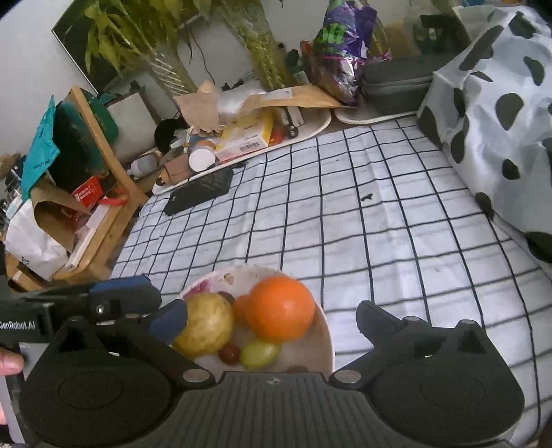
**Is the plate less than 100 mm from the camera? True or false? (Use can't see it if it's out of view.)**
False

